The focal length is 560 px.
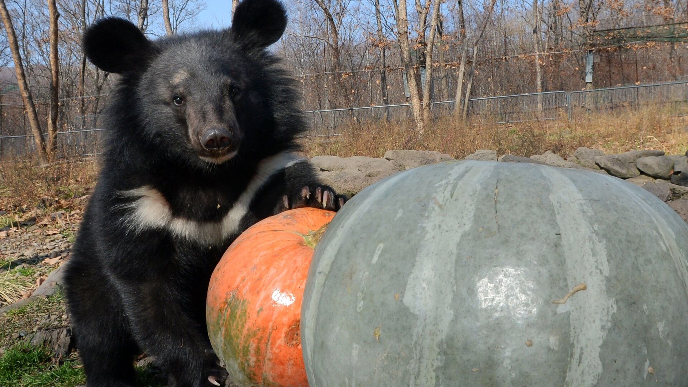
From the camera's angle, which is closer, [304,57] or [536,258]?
[536,258]

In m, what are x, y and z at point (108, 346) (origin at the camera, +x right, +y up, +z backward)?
(-1.32, -0.86, -3.15)

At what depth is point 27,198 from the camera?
814 cm

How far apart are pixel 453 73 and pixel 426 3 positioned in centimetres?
832

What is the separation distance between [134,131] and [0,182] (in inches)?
310

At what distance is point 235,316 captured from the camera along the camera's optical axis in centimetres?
212

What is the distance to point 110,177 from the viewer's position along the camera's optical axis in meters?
2.93

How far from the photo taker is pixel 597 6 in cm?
2647

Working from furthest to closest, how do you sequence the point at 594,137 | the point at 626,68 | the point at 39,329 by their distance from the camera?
the point at 626,68
the point at 594,137
the point at 39,329

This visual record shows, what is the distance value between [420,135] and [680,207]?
23.9 ft

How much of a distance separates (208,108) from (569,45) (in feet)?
91.3

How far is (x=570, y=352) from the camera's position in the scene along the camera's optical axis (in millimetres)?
1405

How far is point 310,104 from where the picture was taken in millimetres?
21797

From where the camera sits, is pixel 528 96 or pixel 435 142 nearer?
pixel 435 142

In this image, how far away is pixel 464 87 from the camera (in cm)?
2323

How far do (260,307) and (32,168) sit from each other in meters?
7.97

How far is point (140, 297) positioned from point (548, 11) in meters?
32.4

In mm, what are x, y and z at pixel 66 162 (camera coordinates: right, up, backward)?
(-4591, 507, -9266)

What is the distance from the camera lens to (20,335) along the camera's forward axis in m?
3.81

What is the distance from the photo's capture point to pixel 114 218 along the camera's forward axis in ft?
9.11

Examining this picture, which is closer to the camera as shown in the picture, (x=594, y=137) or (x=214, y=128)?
(x=214, y=128)

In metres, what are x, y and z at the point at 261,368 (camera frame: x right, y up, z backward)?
(-0.31, -0.65, -2.08)

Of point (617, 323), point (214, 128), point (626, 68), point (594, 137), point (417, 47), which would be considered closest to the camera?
point (617, 323)
